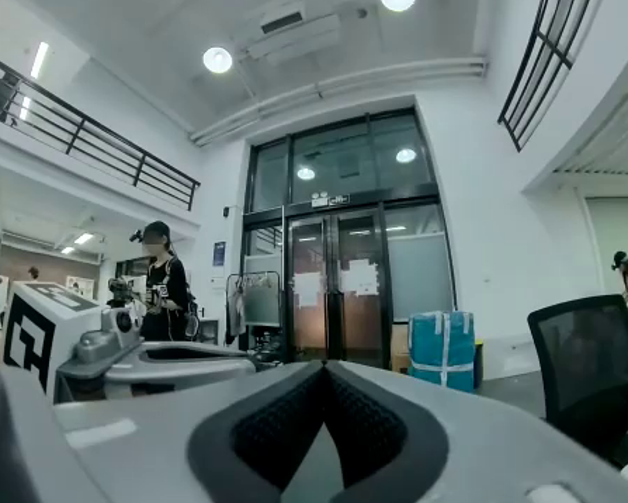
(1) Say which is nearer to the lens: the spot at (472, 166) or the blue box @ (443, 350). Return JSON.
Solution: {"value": "blue box @ (443, 350)"}
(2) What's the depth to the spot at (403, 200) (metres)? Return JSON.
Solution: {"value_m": 2.95}
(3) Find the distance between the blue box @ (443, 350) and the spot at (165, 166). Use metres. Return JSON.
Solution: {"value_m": 5.08}
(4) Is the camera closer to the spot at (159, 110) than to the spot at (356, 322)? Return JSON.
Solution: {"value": false}
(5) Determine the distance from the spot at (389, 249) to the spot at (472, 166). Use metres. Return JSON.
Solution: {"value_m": 1.68}
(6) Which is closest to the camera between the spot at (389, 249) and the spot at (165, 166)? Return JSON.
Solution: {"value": "spot at (389, 249)"}
